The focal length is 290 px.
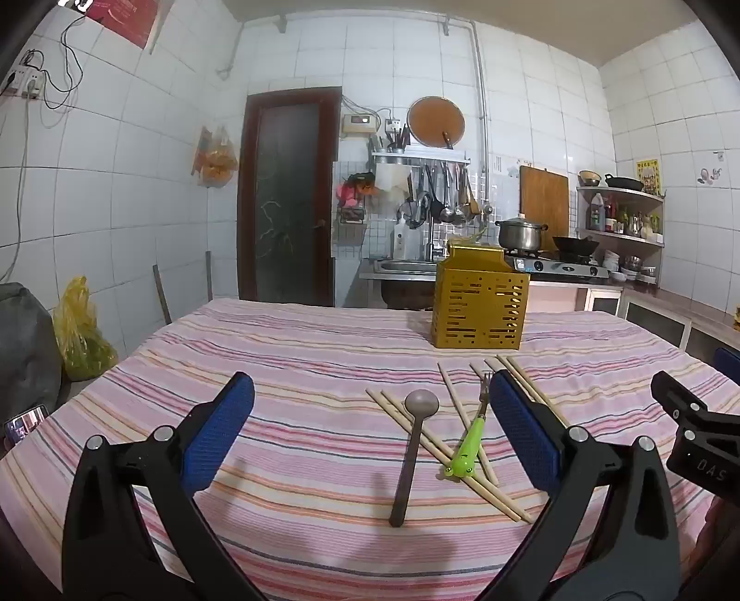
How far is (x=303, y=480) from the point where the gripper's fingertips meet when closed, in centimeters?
12.9

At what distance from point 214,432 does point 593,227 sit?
7.403 feet

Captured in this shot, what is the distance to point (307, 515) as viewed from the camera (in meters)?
0.149

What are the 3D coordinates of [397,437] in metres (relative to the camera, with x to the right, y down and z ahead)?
(0.025, 0.131, 0.237)

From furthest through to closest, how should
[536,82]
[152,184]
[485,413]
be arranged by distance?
1. [536,82]
2. [152,184]
3. [485,413]

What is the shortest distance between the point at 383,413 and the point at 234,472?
0.159m

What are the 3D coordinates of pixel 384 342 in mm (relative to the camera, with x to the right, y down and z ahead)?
(22, 77, 452)

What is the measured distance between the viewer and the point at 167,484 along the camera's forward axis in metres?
0.042

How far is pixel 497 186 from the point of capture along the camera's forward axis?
5.300 feet

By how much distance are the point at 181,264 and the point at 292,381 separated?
1.539 metres

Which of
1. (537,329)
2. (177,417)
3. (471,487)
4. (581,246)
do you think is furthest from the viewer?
(581,246)

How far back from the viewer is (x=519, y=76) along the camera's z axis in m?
1.431

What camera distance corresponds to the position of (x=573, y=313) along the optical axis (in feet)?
1.964

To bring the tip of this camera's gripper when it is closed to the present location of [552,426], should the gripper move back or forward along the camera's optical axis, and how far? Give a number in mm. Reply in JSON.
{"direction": "back", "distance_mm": 66}

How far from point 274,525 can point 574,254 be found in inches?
69.88

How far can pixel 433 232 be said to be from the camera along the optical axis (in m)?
1.590

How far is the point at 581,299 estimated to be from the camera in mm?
1231

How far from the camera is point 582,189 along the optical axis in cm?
158.2

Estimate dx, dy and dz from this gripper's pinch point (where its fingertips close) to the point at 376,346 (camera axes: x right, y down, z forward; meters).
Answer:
(0.010, 0.046, 0.307)

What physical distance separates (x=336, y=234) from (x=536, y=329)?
1.385m

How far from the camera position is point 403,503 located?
16.3 cm

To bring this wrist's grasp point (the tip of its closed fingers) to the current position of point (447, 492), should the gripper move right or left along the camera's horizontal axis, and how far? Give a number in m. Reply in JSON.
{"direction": "right", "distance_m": 0.058}

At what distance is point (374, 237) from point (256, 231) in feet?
2.501

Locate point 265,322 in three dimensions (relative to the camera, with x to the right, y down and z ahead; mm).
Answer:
(-194, 52, 504)

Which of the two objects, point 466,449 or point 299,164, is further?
point 299,164

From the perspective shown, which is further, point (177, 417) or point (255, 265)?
point (255, 265)
